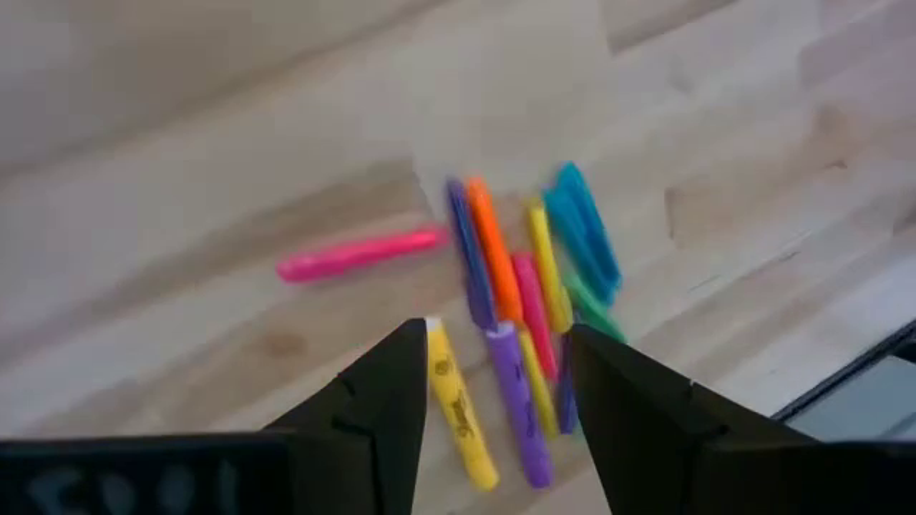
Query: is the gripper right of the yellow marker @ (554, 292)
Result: no
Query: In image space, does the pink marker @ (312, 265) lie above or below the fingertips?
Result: above
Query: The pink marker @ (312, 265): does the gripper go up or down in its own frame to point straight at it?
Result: down
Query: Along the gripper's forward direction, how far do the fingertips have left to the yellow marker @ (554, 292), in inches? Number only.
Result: 6.0
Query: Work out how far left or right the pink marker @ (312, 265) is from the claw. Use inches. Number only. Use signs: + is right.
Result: -3.3
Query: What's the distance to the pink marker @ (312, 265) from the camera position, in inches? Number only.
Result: 8.9
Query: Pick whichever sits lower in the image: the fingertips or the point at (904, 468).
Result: the point at (904, 468)
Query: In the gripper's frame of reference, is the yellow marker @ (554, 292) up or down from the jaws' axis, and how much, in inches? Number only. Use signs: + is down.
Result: 2.1
